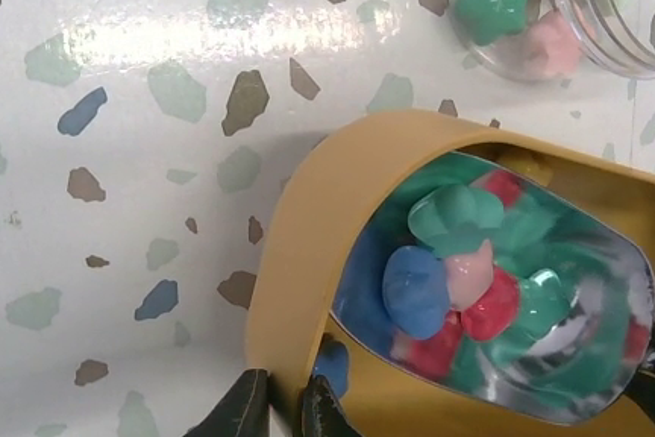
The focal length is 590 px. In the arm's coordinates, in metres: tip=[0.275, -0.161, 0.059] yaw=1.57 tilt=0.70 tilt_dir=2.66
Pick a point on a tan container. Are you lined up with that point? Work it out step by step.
Tan container: at (307, 214)
Spot straight below the gripper: (235, 329)
Offset right in the image ~ 0.005 m
Offset up in the image ~ 0.042 m
Image right, in the arm's axes = (cos(yaw), sin(yaw)) = (cos(1.57), sin(1.57)) = (0.001, 1.000)
Image up, in the arm's axes = (-sin(yaw), cos(yaw)) = (-1.000, 0.001)
Move = offset right * image right + offset up * image up = 0.005 * (0.001, 1.000) + 0.042 * (-1.000, 0.001) = (-0.042, 0.005) m
Target = tip + move = (0.275, -0.161) + (-0.042, 0.005) = (0.233, -0.156) m
Length of the move = sqrt((-0.042)**2 + 0.005**2) = 0.042 m
Lined up (within 0.02 m)? 0.042 >= 0.02, so no
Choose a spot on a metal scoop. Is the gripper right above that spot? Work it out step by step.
Metal scoop: at (582, 364)
Spot straight below the gripper: (235, 329)
Offset right in the image ~ 0.099 m
Offset up in the image ~ -0.009 m
Image right, in the arm's axes = (cos(yaw), sin(yaw)) = (cos(1.57), sin(1.57)) = (0.001, 1.000)
Image up, in the arm's axes = (-sin(yaw), cos(yaw)) = (-1.000, 0.001)
Move = offset right * image right + offset up * image up = 0.099 * (0.001, 1.000) + (-0.009) * (-1.000, 0.001) = (0.009, 0.099) m
Target = tip + move = (0.275, -0.161) + (0.009, 0.099) = (0.284, -0.062) m
Length of the move = sqrt(0.009**2 + 0.099**2) = 0.099 m
Lined up (within 0.02 m)? 0.099 >= 0.02, so no
